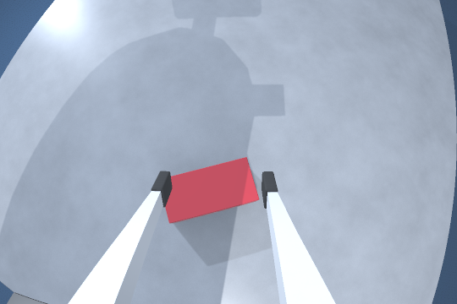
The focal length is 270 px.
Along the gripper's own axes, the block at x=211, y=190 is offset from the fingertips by 1.2 centimeters to the left, 6.2 centimeters down and 8.5 centimeters forward.
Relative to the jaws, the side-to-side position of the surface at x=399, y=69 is 24.2 centimeters to the right.
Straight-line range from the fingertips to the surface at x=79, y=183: 19.2 centimeters.
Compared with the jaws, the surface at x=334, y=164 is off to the right.
